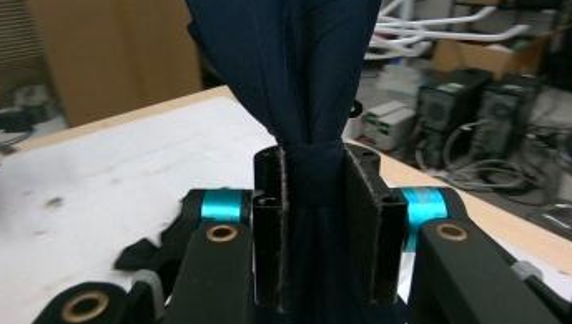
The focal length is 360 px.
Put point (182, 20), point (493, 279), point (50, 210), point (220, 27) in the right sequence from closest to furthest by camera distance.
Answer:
point (493, 279) < point (220, 27) < point (50, 210) < point (182, 20)

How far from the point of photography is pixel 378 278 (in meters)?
0.081

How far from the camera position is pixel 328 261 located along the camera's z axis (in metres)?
0.099

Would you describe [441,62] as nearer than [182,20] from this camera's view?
No

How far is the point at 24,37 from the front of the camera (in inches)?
72.78

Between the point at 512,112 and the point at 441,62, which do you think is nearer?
the point at 512,112

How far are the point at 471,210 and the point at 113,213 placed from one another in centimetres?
41.2

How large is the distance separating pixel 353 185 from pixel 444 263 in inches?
1.43

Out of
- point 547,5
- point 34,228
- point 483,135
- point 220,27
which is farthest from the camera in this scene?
point 547,5

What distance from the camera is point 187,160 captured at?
0.512m

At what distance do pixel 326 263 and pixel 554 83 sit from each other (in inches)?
112.84

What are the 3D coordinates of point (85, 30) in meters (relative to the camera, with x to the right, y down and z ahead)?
(-0.963, -0.632, 1.700)

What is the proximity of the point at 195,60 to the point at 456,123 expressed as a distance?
1.440 metres

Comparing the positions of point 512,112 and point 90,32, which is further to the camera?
point 90,32

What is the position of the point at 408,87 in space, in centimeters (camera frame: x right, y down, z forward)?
(84.1, -51.7, 251.3)

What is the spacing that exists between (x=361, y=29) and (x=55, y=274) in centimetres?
36.8

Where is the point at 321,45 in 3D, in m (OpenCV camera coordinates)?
(0.009, -0.030, 0.092)

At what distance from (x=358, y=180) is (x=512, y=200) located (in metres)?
1.583

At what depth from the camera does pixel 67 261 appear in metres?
0.349

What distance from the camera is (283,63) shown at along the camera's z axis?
94 mm

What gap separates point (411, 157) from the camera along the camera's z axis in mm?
1692

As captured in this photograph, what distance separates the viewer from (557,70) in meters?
2.291

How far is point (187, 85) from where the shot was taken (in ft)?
6.986
